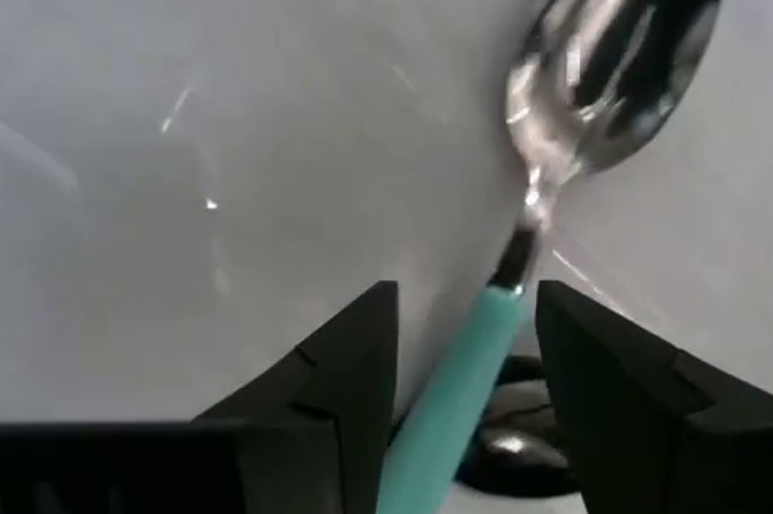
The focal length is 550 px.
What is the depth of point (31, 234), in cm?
12.0
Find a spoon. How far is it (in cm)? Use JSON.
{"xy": [617, 41], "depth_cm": 13.0}
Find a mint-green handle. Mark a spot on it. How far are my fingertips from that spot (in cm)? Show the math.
Where the fingertips would meet: pixel (484, 314), depth ~ 10.9 cm
Mint-green handle: pixel (425, 452), depth ~ 13.1 cm
Forward = object depth - fingertip depth = 13.1 - 10.9 = 2.2 cm
Right of the fingertips ~ -1.2 cm
Down from the fingertips ~ 3.7 cm
Distance = sqrt(forward**2 + right**2 + down**2) = sqrt(2.2**2 + (-1.2)**2 + 3.7**2) = 4.5 cm
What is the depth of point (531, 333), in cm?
14.5
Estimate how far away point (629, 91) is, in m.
0.134
